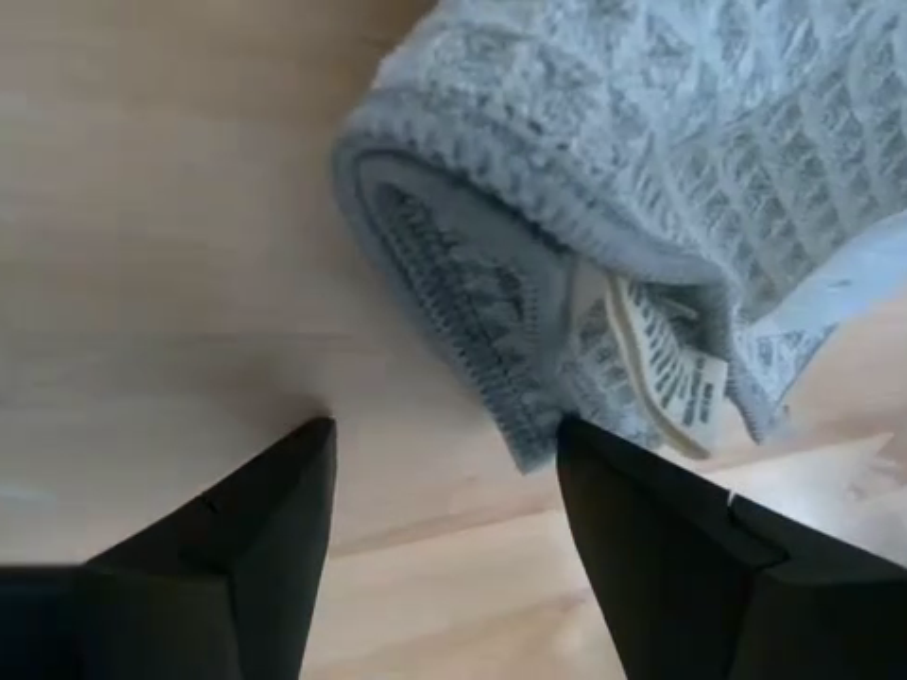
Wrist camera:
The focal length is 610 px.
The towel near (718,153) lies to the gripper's right.
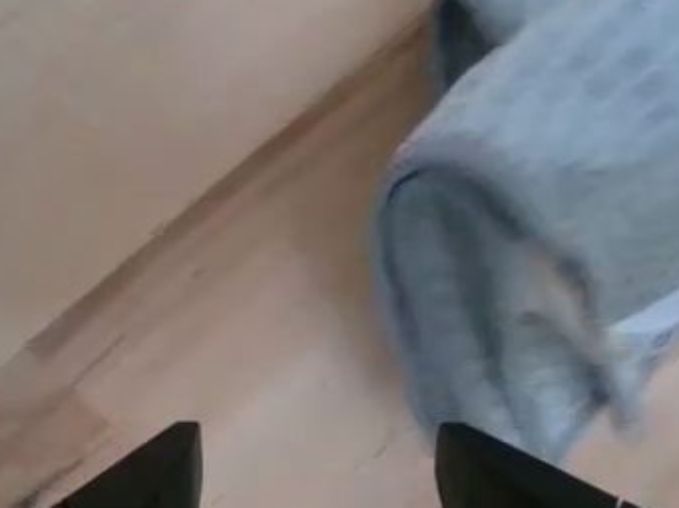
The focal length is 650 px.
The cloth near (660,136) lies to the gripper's right.
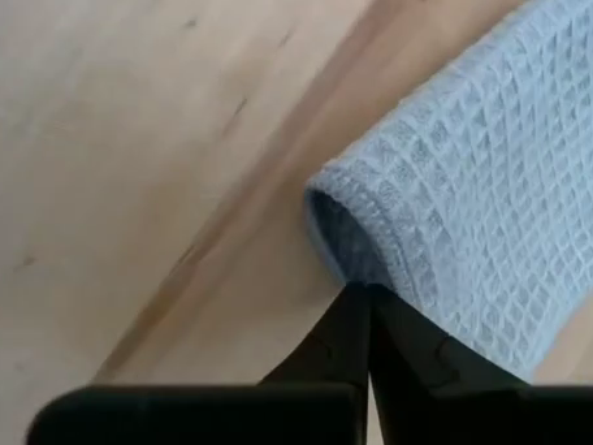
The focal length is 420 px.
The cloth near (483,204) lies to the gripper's right.
